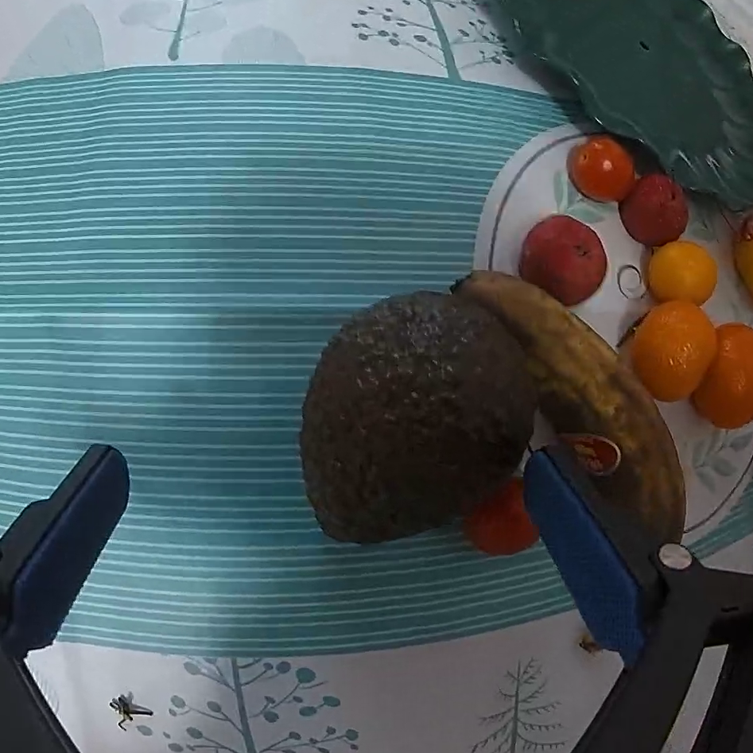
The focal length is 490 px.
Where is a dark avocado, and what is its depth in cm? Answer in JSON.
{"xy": [417, 415], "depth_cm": 10.6}
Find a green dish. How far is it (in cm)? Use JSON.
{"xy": [647, 56], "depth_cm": 22.3}
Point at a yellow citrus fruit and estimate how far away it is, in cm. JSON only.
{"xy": [682, 268], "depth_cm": 16.1}
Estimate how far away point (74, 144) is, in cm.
17.4
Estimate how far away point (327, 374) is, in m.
0.119
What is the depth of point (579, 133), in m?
0.203
